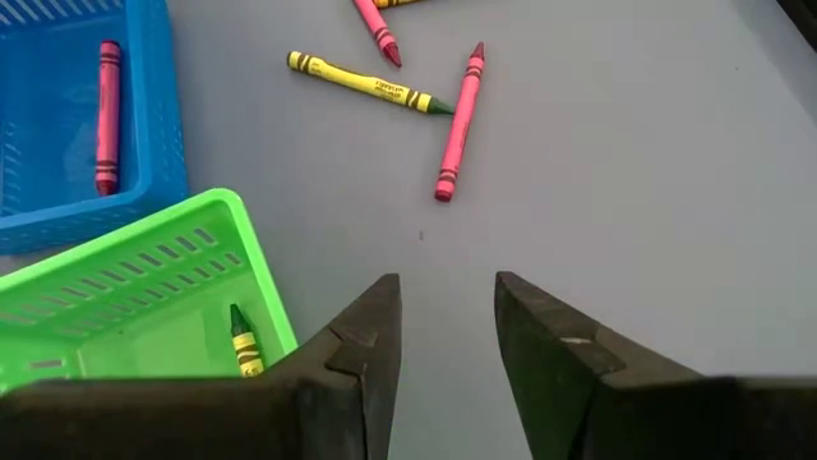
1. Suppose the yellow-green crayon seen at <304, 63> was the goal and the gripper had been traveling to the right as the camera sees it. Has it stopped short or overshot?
Overshot.
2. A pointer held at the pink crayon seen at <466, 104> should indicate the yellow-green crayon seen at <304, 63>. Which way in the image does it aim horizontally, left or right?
Left.
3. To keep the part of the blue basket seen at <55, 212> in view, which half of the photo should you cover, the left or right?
Right.
